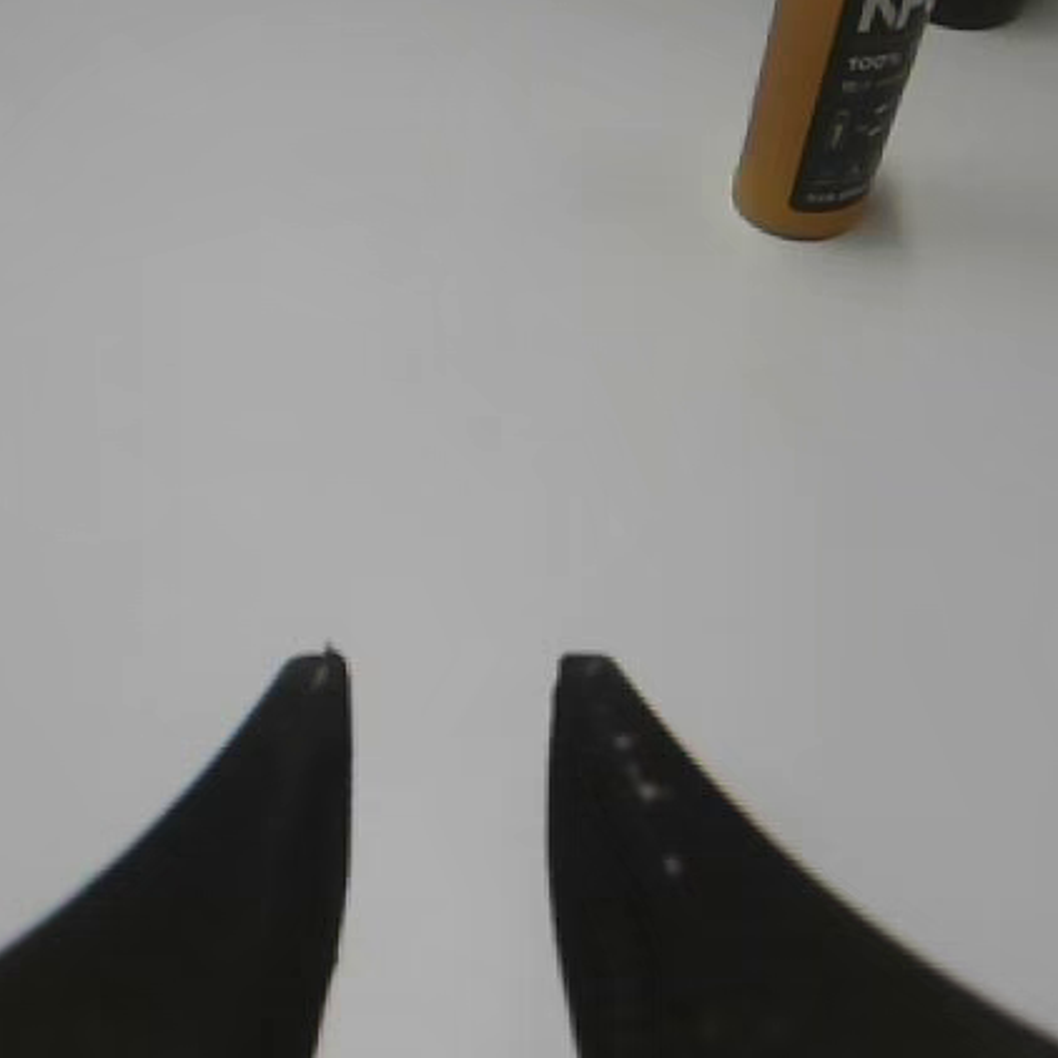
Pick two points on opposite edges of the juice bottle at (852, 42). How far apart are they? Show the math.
Actual size ≈ 5.2 cm
Opposite edges: (771, 18), (913, 61)
Size in the image = √((913 − 771)² + (61 − 18)²) = 148 px
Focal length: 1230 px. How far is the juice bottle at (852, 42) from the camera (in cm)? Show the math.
Distance from the camera = focal length × actual size ÷ size in the image = 1230 × 5.2 ÷ 148 = 43.2 cm
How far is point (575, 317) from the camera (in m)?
0.480
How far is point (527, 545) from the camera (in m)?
0.409
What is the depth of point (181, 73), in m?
0.605
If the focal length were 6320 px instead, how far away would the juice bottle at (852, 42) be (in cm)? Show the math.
Distance from the camera = focal length × actual size ÷ size in the image = 6320 × 5.2 ÷ 148 = 222.1 cm
